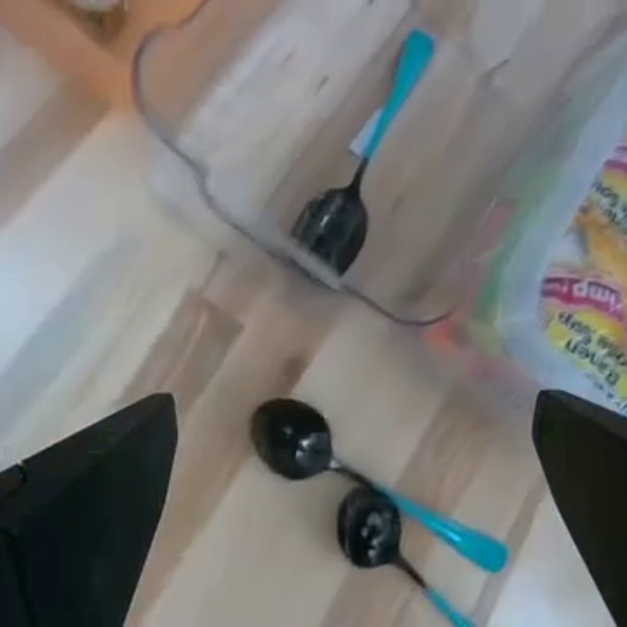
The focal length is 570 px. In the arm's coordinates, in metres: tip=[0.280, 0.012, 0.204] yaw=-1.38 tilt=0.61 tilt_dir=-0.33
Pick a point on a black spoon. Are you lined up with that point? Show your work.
Black spoon: at (370, 525)
Going straight down, the gripper lands at: (205, 417)
Error right in the image ≈ 0.090 m
Error up in the image ≈ -0.059 m
Image right, in the arm's axes = (cos(yaw), sin(yaw)) = (cos(-1.38), sin(-1.38)) = (0.190, -0.982)
Image up, in the arm's axes = (-sin(yaw), cos(yaw)) = (0.982, 0.190)
Move = error right * image right + error up * image up = 0.090 * (0.190, -0.982) + (-0.059) * (0.982, 0.190) = (-0.041, -0.100) m
New position = tip + move = (0.280, 0.012) + (-0.041, -0.100) = (0.239, -0.088) m
Length of the move = sqrt((-0.041)^2 + (-0.100)^2) = 0.108 m
Lined up (within 0.02 m)? 0.108 >= 0.02, so no
